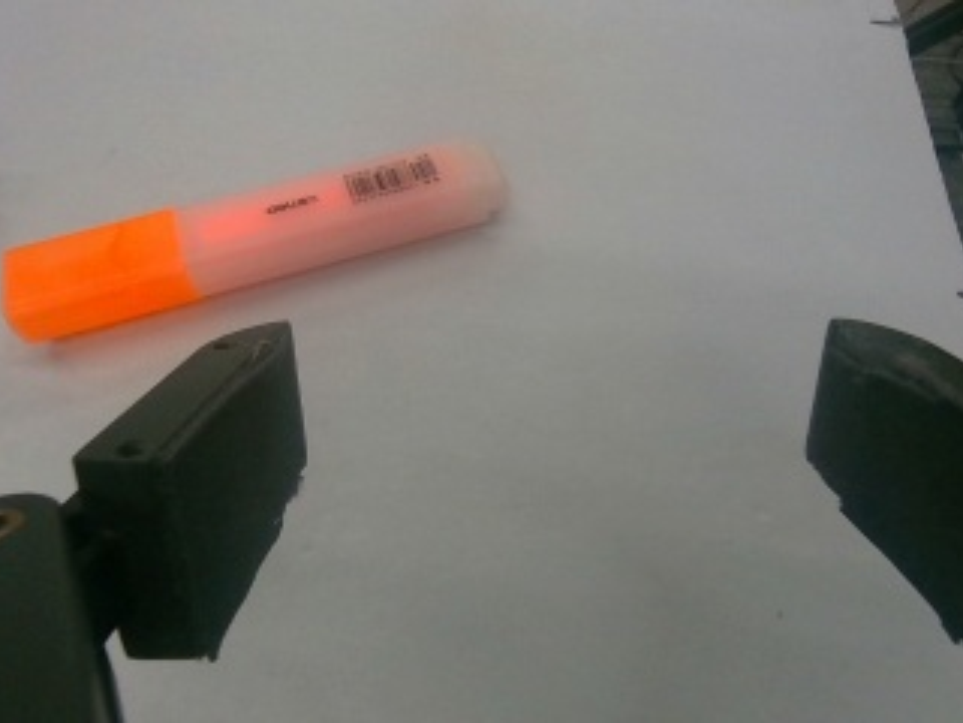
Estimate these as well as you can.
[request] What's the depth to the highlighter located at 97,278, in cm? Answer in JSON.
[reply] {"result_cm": 15.0}
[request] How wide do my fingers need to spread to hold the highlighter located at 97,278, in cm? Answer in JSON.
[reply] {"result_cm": 2.2}
